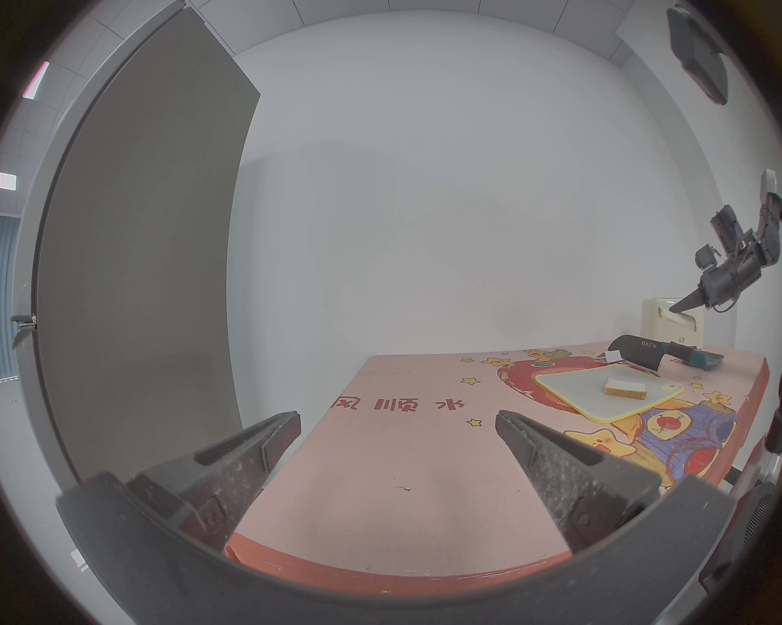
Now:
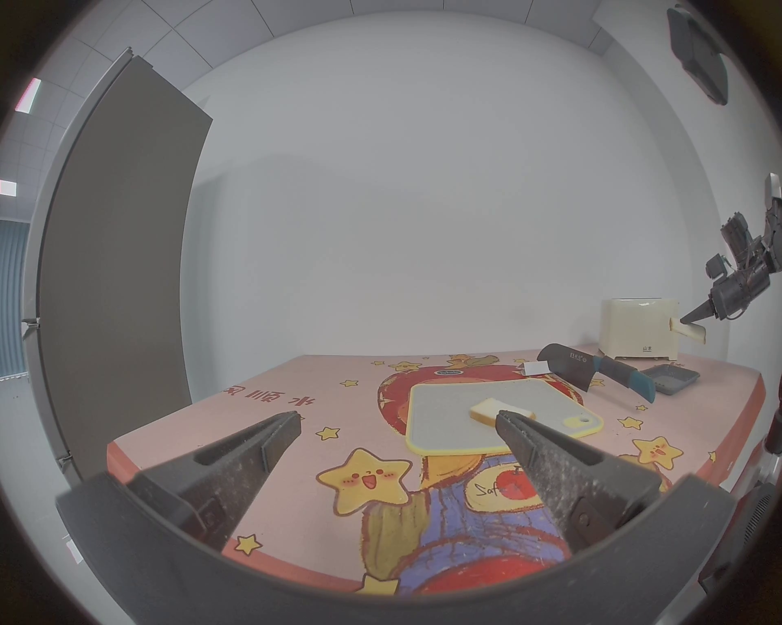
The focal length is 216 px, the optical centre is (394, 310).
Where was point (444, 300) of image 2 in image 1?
[517, 298]
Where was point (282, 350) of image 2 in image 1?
[349, 352]
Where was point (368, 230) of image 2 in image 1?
[444, 226]
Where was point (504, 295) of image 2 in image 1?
[566, 292]
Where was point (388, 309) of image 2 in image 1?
[466, 306]
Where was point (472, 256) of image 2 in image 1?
[540, 255]
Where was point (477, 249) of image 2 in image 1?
[543, 249]
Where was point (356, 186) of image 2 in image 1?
[428, 181]
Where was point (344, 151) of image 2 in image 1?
[411, 145]
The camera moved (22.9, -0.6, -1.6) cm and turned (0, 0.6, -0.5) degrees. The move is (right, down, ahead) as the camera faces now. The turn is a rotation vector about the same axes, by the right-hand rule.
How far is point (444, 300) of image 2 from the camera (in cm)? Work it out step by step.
Match in image 1: (517, 298)
Lens distortion: too large to triangulate
Estimated depth ~ 63.8 cm
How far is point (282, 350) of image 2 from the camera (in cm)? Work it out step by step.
Match in image 1: (349, 352)
Lens distortion: too large to triangulate
Estimated depth ~ 66.6 cm
